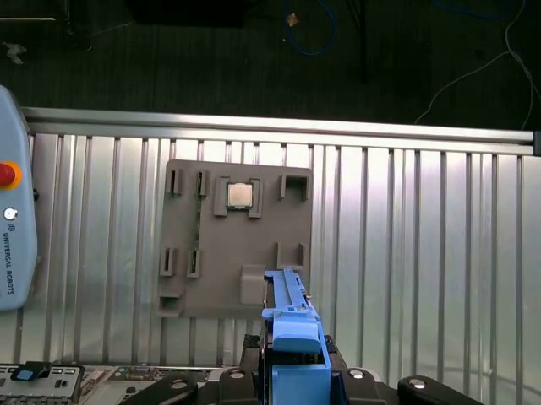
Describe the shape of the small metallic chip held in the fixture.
roughly square
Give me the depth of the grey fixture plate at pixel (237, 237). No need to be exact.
0.46 meters.
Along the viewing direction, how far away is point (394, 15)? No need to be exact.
1.34 meters.
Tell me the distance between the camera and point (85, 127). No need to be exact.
0.47 meters.
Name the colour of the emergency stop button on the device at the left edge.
red
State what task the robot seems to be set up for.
computer assembly, likely handling a CPU
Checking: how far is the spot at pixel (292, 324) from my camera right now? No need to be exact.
0.13 meters.
